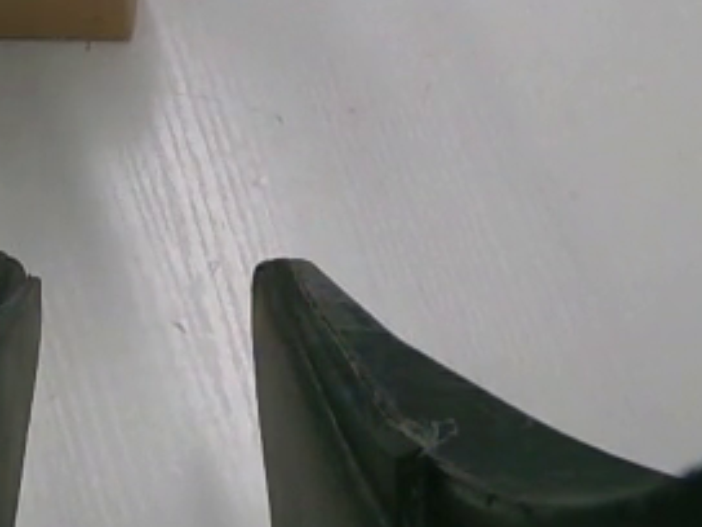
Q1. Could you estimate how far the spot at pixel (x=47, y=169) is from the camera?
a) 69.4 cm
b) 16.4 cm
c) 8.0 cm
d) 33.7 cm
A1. d

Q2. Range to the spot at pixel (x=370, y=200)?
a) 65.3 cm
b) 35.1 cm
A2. b

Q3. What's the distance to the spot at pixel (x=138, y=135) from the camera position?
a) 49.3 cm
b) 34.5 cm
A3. b

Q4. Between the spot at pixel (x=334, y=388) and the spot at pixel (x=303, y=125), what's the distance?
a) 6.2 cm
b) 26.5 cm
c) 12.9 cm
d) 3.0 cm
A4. b

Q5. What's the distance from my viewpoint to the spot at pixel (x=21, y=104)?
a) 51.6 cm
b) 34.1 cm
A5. b

